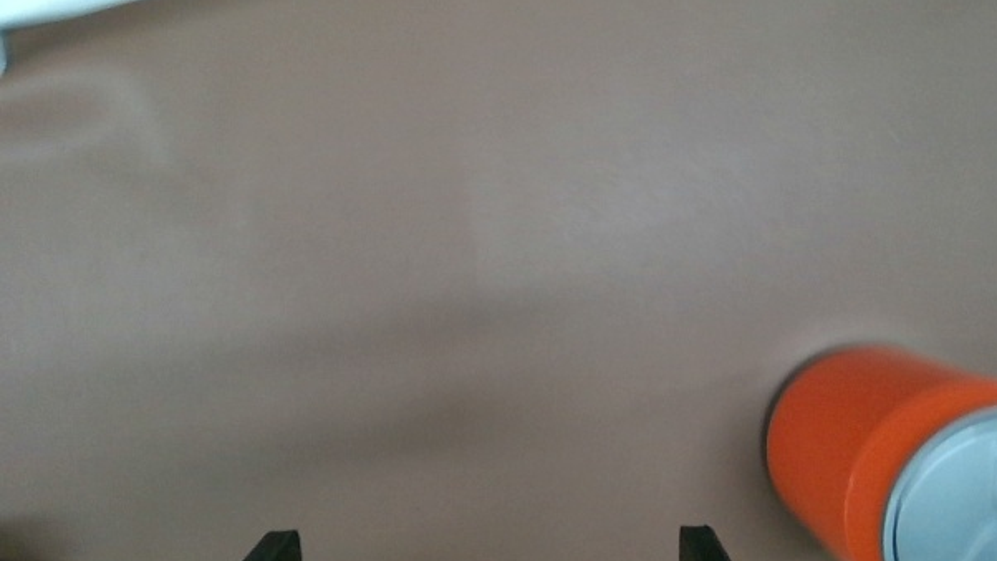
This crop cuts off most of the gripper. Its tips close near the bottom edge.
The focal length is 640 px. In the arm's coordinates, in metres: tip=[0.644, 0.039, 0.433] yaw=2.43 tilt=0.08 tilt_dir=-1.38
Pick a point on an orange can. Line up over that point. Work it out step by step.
Orange can: pixel (918, 462)
Spot straight below the gripper: (546, 335)
Gap right in the image ~ 0.236 m
Gap up in the image ~ -0.058 m
Image right, in the arm's axes = (cos(yaw), sin(yaw)) = (cos(2.43), sin(2.43)) = (-0.757, 0.653)
Image up, in the arm's axes = (-sin(yaw), cos(yaw)) = (-0.653, -0.757)
Move = gap right * image right + gap up * image up = 0.236 * (-0.757, 0.653) + (-0.058) * (-0.653, -0.757) = (-0.141, 0.198) m
New position = tip + move = (0.644, 0.039) + (-0.141, 0.198) = (0.503, 0.237) m
Distance to move = sqrt((-0.141)**2 + 0.198**2) = 0.243 m
Lined up to begin with (within 0.02 m)? 0.243 >= 0.02, so no
